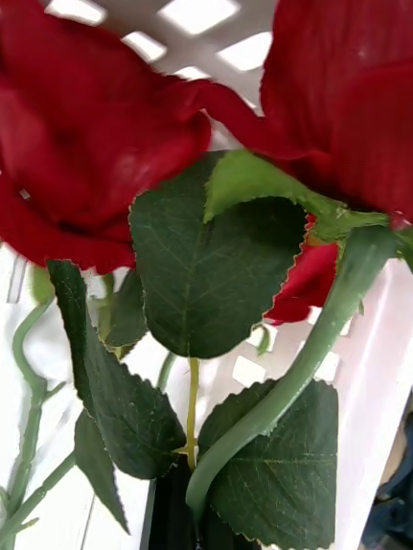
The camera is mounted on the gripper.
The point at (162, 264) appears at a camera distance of 0.087 m.
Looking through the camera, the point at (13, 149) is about 0.114 m away.
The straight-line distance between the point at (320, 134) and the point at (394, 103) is 0.014 m.
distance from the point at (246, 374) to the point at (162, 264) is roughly 0.155 m
